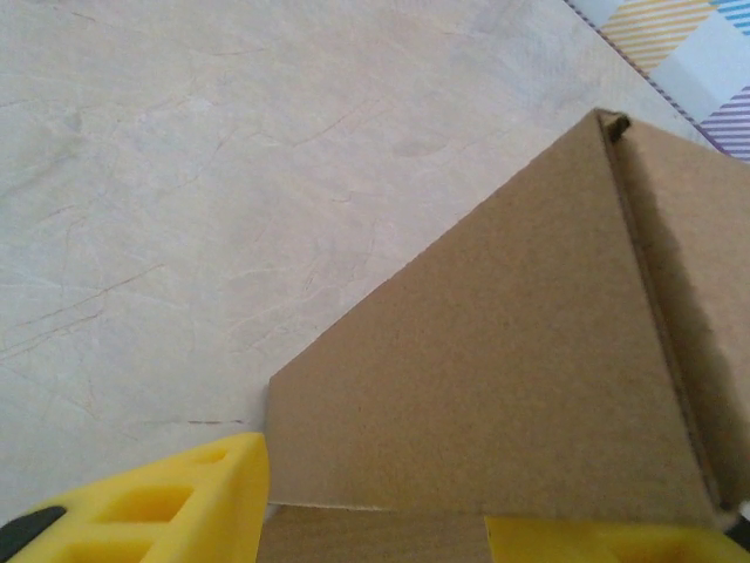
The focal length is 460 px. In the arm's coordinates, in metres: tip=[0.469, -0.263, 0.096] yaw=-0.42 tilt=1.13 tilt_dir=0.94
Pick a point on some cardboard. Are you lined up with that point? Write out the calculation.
Cardboard: pixel (506, 380)
Where the gripper would land, going straight down: (372, 457)
Offset right in the image ≈ -0.001 m
Offset up in the image ≈ -0.001 m
Image right, in the arm's axes = (cos(yaw), sin(yaw)) = (cos(-0.42), sin(-0.42)) = (0.913, -0.408)
Image up, in the arm's axes = (-sin(yaw), cos(yaw)) = (0.408, 0.913)
Move = offset right * image right + offset up * image up = -0.001 * (0.913, -0.408) + (-0.001) * (0.408, 0.913) = (-0.001, -0.001) m
Goal = tip + move = (0.469, -0.263) + (-0.001, -0.001) = (0.468, -0.264) m
Distance to move = sqrt((-0.001)^2 + (-0.001)^2) = 0.001 m
Lined up (within 0.02 m)? 0.001 < 0.02, so yes
